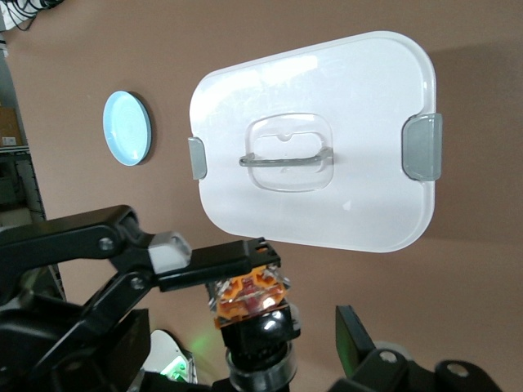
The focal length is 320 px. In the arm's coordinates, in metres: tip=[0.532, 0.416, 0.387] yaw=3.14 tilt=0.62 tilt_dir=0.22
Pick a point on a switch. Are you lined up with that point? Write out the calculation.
Switch: pixel (249, 296)
Where the gripper would land if it went straight down: (242, 312)
Offset right in the image ~ 0.006 m
Offset up in the image ~ 0.012 m
Image right, in the arm's axes = (cos(yaw), sin(yaw)) = (cos(3.14), sin(3.14)) = (-1.000, 0.002)
Image up, in the arm's axes = (-sin(yaw), cos(yaw)) = (-0.002, -1.000)
Move = offset right * image right + offset up * image up = 0.006 * (-1.000, 0.002) + 0.012 * (-0.002, -1.000) = (-0.006, -0.012) m
Target = tip + move = (0.532, 0.416) + (-0.006, -0.012) = (0.526, 0.404) m
Length of the move = sqrt((-0.006)**2 + (-0.012)**2) = 0.013 m
Lined up (within 0.02 m)? 0.013 < 0.02, so yes
